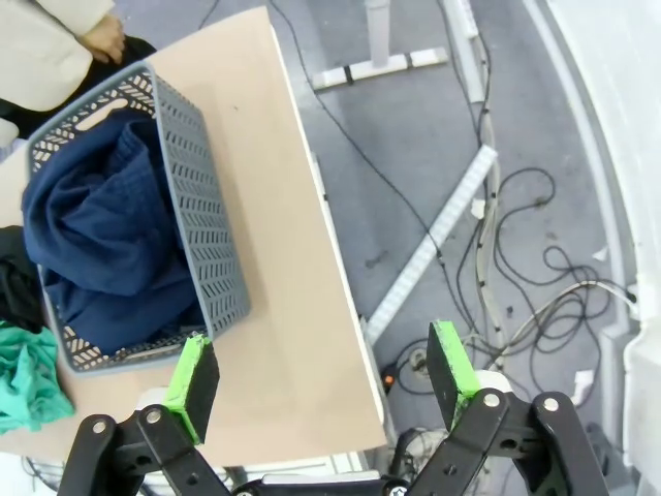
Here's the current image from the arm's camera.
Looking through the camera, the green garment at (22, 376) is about 16 in away.
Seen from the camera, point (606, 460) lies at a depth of 41 in.
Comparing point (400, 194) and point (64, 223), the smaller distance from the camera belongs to point (64, 223).
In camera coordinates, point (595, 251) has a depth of 45 in.
